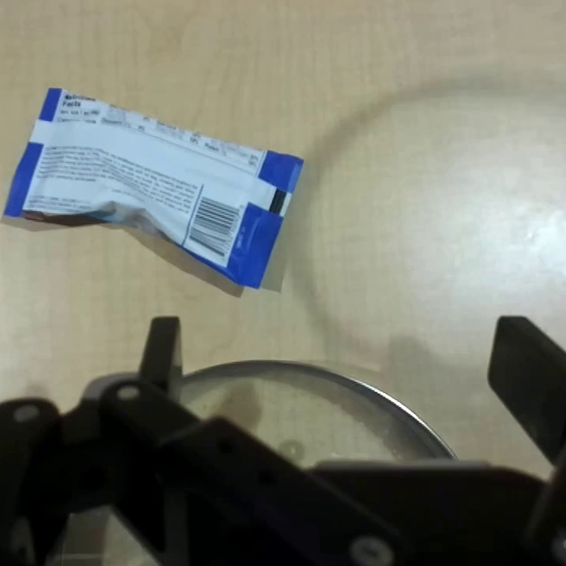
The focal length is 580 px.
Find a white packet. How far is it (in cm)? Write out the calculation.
Position in the image: (134, 173)
Edge pixels: (25, 149), (281, 225)
Size in pixels = √((281 − 25)² + (225 − 149)²) = 267 px
True size ≈ 13.8 cm
Depth = focal length × true size ÷ size in pixels = 580 × 13.8 ÷ 267 = 30.0 cm
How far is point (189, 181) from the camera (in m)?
0.283
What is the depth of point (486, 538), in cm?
8.2
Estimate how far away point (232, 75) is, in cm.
30.6
